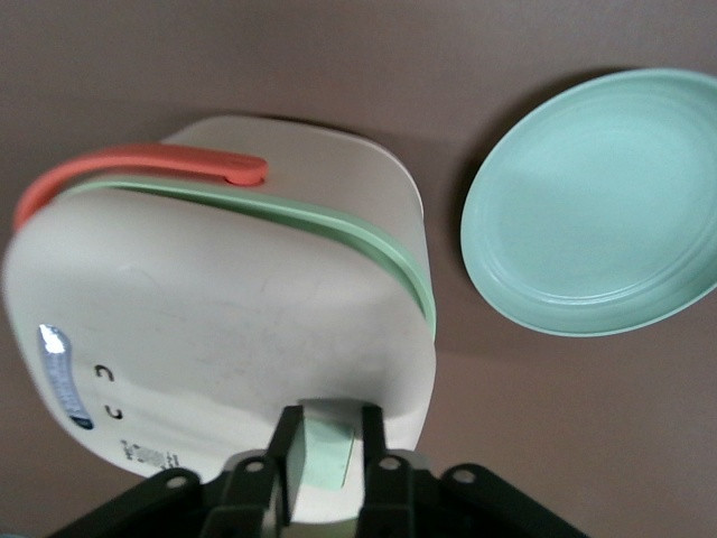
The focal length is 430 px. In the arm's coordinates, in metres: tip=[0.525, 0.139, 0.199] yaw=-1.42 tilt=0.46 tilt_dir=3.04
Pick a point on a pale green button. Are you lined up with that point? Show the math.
Pale green button: pixel (334, 457)
Where the gripper would land: (343, 386)
Offset right in the image ≈ -0.005 m
Offset up in the image ≈ -0.040 m
Image right, in the arm's axes = (cos(yaw), sin(yaw)) = (cos(-1.42), sin(-1.42)) = (0.150, -0.989)
Image up, in the arm's axes = (-sin(yaw), cos(yaw)) = (0.989, 0.150)
Move = offset right · image right + offset up · image up = -0.005 · (0.150, -0.989) + (-0.040) · (0.989, 0.150) = (-0.040, -0.001) m
Goal = tip + move = (0.525, 0.139) + (-0.040, -0.001) = (0.485, 0.138) m
Distance to move = √((-0.040)² + (-0.001)²) = 0.040 m
Lined up (within 0.02 m)? 0.040 ≥ 0.02, so no
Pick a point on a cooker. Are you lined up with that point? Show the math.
Cooker: pixel (224, 324)
Where the gripper would land: (343, 386)
Offset right in the image ≈ -0.044 m
Offset up in the image ≈ 0.025 m
Image right, in the arm's axes = (cos(yaw), sin(yaw)) = (cos(-1.42), sin(-1.42)) = (0.150, -0.989)
Image up, in the arm's axes = (-sin(yaw), cos(yaw)) = (0.989, 0.150)
Move = offset right · image right + offset up · image up = -0.044 · (0.150, -0.989) + 0.025 · (0.989, 0.150) = (0.018, 0.047) m
Goal = tip + move = (0.525, 0.139) + (0.018, 0.047) = (0.543, 0.186) m
Distance to move = √(0.018² + 0.047²) = 0.050 m
Lined up (within 0.02 m)? 0.050 ≥ 0.02, so no
